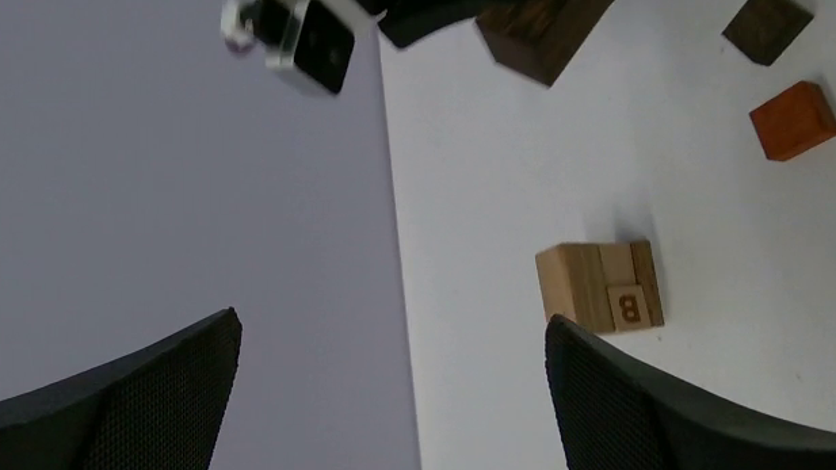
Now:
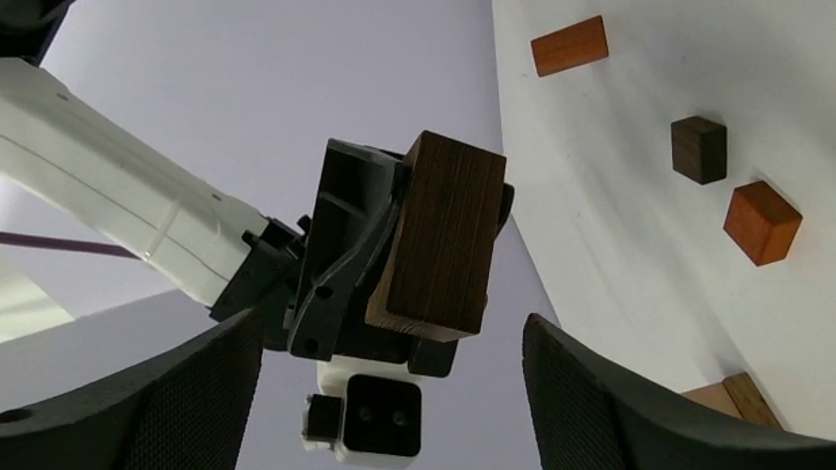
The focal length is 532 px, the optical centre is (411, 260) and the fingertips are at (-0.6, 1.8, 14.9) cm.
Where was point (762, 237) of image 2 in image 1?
[800, 136]
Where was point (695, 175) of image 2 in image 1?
[754, 51]
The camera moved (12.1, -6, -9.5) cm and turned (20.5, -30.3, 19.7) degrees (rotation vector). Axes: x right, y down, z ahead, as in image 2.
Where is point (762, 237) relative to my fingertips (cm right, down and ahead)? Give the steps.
In image 1: (800, 136)
Lens distortion: small
With the camera's turn undone = (800, 136) rotated by (-20.5, 30.3, -19.7) degrees = (1386, 25)
Parallax in x = 1386 - 762 = 624 px
Pixels from centre = 1386 - 411 = 975 px
Depth = (focal length · move right - pixels from centre · move ahead) / parallax = (532 · 12.1 - 975 · (-9.5)) / 624 = (6437.2 - (-9262.5)) / 624 = 15699.7 / 624 = 25.2 cm
Right of the camera ≈ 16.8 cm
Down from the camera ≈ -1.1 cm
From the fingertips = (right, down, depth) - fingertips = (16.8, -1.1, 25.2) - (-0.6, 1.8, 14.9) = (17.4, -2.9, 10.3) cm
Between the fingers? no
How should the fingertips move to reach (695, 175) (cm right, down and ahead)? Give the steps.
In image 1: (754, 51)
Lens distortion: small
With the camera's turn undone = (754, 51) rotated by (-20.5, 30.3, -19.7) degrees = (1160, -22)
Parallax in x = 1160 - 695 = 465 px
Pixels from centre = 1160 - 411 = 749 px
Depth = (focal length · move right - pixels from centre · move ahead) / parallax = (532 · 12.1 - 749 · (-9.5)) / 465 = (6437.2 - (-7115.5)) / 465 = 13552.7 / 465 = 29.1 cm
Right of the camera ≈ 15.7 cm
Down from the camera ≈ -4.7 cm
From the fingertips = (right, down, depth) - fingertips = (15.7, -4.7, 29.1) - (-0.6, 1.8, 14.9) = (16.3, -6.5, 14.2) cm
Between the fingers? no
